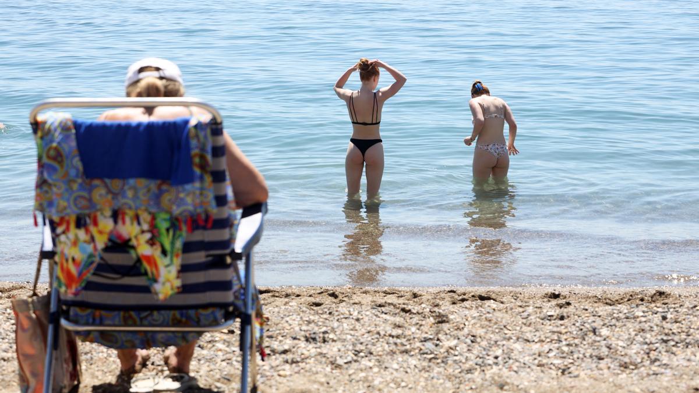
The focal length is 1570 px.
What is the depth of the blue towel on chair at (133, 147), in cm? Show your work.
Edge pixels: (78, 152), (190, 151)
Physical size ≈ 36.0 cm
Apparent size = √((190 - 78)² + (152 - 151)²) = 112 px
Depth = focal length · physical size / apparent size = 1570 · 36.0 / 112 = 504.6 cm
